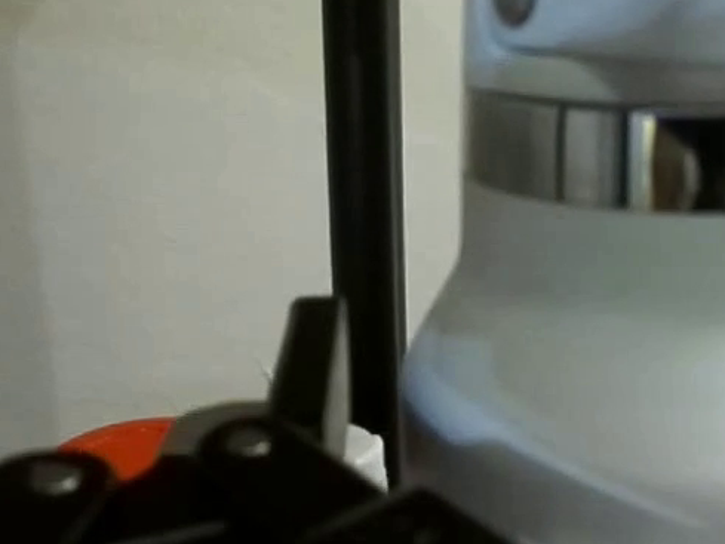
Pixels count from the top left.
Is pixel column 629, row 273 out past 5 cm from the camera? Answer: Yes.
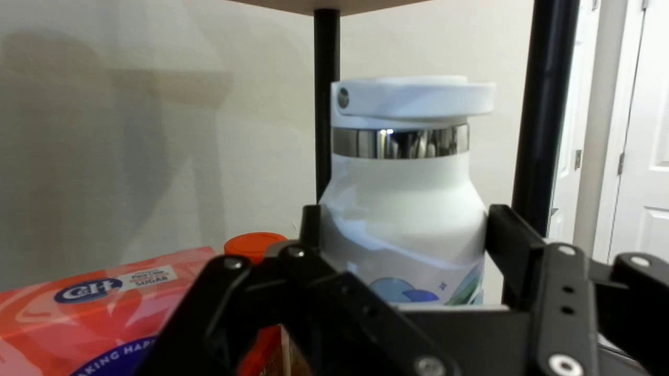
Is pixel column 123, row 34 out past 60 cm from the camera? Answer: No.
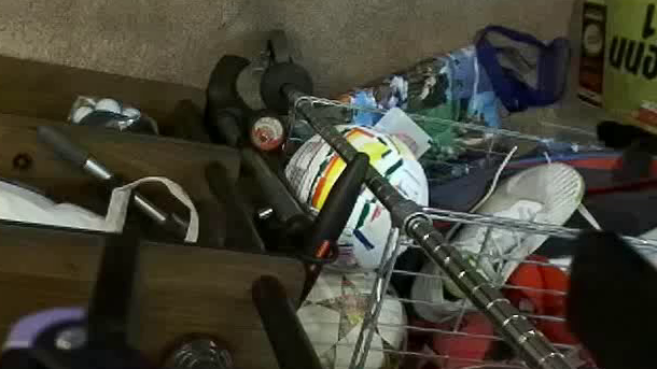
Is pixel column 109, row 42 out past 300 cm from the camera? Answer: No.
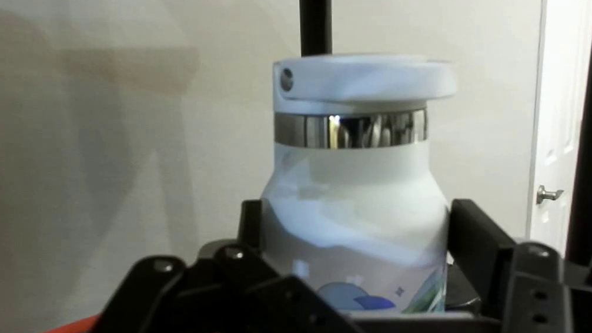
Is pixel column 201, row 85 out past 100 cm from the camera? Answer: No.
